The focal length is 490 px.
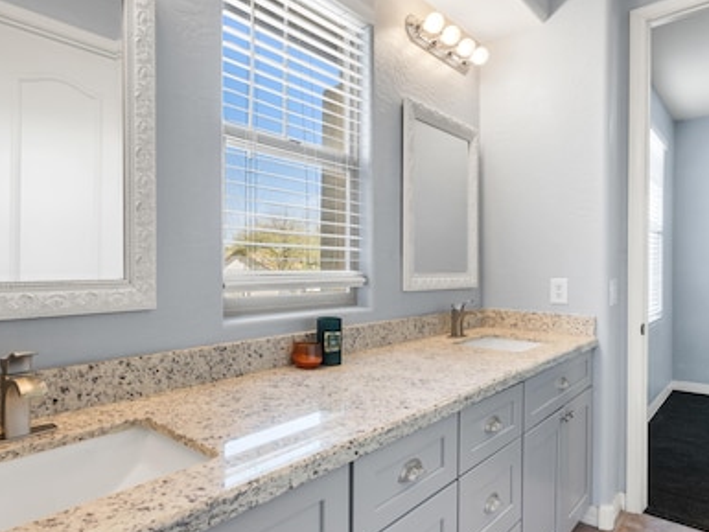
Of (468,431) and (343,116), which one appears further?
(343,116)

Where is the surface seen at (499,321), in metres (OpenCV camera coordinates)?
(0.72, 0.28, 2.57)

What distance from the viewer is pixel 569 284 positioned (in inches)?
93.7

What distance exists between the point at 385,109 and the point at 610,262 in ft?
4.07

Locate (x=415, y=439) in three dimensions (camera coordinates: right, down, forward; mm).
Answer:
(132, 393, 1123)

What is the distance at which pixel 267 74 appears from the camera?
1.56 metres

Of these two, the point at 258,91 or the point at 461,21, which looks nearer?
the point at 258,91

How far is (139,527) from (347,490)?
436 mm

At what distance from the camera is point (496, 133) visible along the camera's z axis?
8.59 ft

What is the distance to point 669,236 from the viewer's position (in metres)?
4.81

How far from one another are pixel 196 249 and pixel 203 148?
28 cm

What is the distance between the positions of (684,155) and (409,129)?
4.06 m

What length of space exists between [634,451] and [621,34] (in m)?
1.99

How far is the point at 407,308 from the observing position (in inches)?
82.7

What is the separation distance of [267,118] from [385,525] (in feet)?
3.96

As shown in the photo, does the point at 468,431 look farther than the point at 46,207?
Yes

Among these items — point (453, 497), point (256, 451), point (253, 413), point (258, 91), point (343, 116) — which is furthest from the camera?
point (343, 116)

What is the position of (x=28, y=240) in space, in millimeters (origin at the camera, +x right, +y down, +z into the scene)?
(-678, -54, 945)

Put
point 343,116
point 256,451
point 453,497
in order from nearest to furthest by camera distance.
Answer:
point 256,451 < point 453,497 < point 343,116

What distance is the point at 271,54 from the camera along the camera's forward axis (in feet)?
5.16

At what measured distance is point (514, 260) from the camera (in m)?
2.55

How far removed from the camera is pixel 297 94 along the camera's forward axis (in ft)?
5.49

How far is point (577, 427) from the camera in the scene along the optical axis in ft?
6.93
